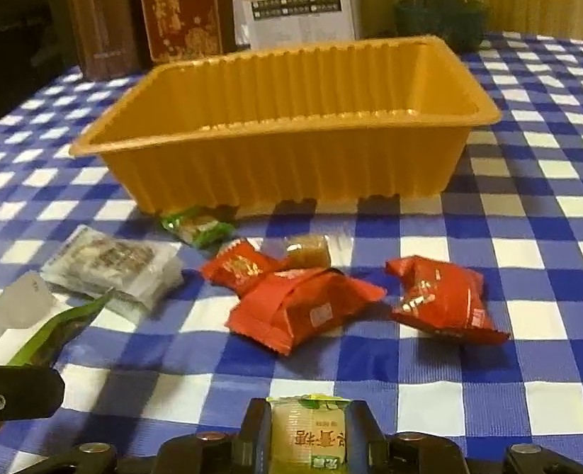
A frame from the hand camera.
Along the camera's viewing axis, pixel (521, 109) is 0.47 metres out.
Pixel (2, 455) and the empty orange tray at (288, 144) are 0.23 metres apart.
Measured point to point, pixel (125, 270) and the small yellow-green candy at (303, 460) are 0.18 metres apart.
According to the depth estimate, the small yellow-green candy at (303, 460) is 0.13 metres from the camera.
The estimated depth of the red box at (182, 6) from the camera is 0.66 metres.
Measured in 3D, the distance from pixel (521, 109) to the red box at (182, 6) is 0.45 metres.
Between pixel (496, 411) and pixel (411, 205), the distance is 0.17 metres.
